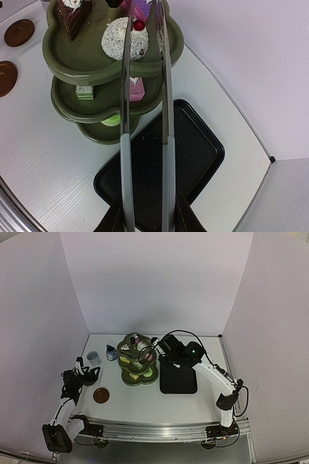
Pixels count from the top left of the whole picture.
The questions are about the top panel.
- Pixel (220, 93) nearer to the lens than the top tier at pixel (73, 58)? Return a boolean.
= false
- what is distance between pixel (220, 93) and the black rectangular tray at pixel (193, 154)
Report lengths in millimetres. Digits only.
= 245
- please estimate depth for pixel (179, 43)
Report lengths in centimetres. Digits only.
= 19.9
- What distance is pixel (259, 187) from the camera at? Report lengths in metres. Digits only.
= 0.539
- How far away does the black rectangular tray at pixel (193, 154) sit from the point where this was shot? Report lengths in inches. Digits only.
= 18.4
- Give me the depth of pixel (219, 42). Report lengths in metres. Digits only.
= 0.468
